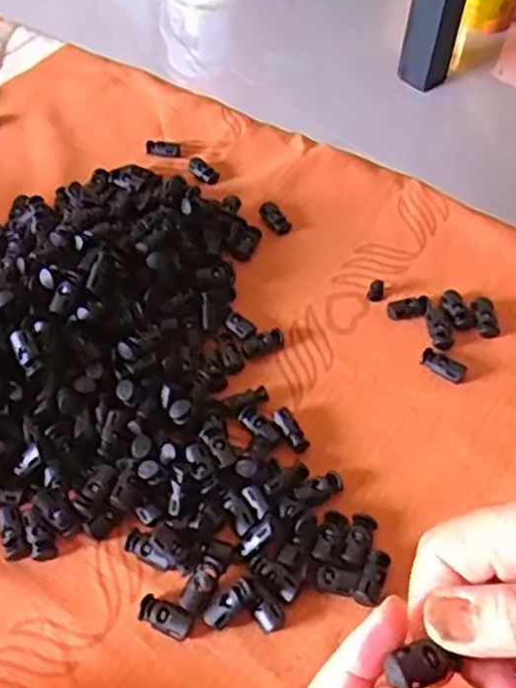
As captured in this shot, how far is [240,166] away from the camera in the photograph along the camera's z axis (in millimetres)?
564

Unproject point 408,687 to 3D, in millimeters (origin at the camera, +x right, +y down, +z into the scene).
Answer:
(50, 114, 250)

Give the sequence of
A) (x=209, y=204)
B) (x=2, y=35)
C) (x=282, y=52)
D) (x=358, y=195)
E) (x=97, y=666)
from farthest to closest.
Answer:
1. (x=282, y=52)
2. (x=2, y=35)
3. (x=358, y=195)
4. (x=209, y=204)
5. (x=97, y=666)

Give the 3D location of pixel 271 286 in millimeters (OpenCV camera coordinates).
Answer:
(9, -40, 494)

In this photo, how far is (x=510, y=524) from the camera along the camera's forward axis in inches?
10.44

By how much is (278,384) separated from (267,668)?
16.1 cm

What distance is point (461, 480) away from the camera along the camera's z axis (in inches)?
16.22

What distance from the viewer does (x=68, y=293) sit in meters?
0.429

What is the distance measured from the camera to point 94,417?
1.336 ft

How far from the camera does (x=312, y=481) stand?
399 mm

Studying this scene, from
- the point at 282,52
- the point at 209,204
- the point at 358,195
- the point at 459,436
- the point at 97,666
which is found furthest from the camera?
the point at 282,52

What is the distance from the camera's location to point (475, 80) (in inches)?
62.46

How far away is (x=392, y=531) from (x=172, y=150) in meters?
0.339

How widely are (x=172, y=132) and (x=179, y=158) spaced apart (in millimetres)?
33

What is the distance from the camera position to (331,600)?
369 millimetres

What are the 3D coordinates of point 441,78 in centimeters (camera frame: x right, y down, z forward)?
(36.8, -53.5, 146.7)

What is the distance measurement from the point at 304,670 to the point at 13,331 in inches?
9.29

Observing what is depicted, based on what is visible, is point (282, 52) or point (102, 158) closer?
point (102, 158)

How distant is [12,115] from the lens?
0.596 meters

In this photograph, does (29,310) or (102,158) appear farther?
(102,158)

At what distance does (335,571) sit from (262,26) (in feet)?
5.032

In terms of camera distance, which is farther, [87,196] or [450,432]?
[87,196]

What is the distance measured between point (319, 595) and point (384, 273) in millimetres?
229
